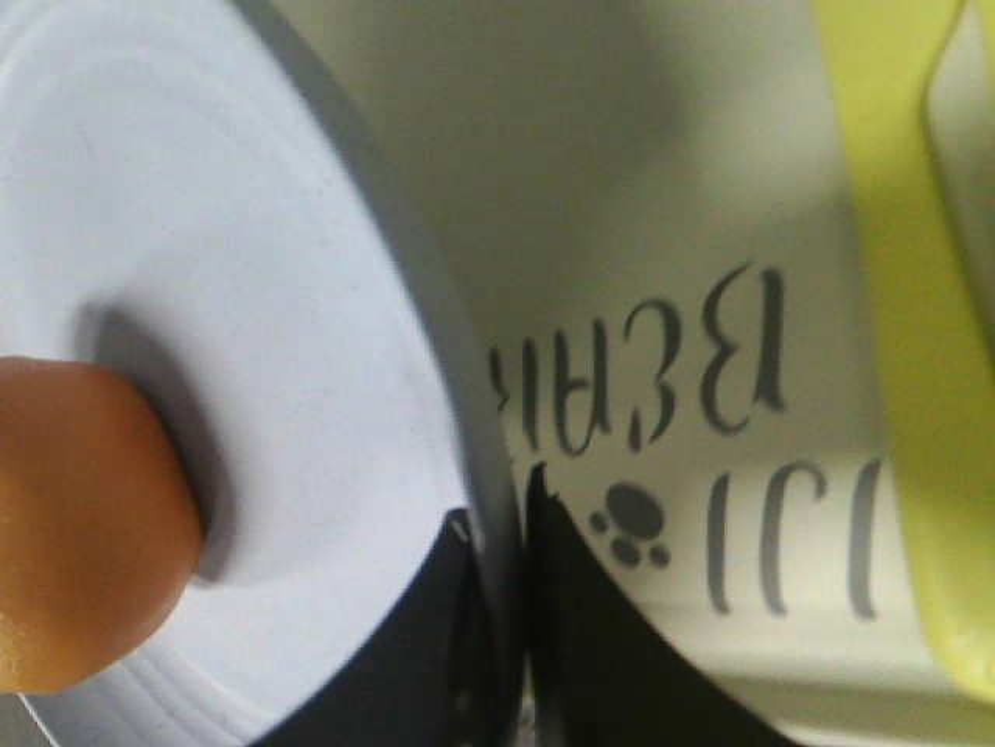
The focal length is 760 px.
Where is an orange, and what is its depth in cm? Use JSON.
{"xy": [98, 509], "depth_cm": 15.6}
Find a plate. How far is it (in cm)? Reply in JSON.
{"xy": [212, 240], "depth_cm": 14.6}
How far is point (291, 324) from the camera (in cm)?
14.1
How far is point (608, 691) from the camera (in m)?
0.068
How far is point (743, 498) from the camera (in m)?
0.158
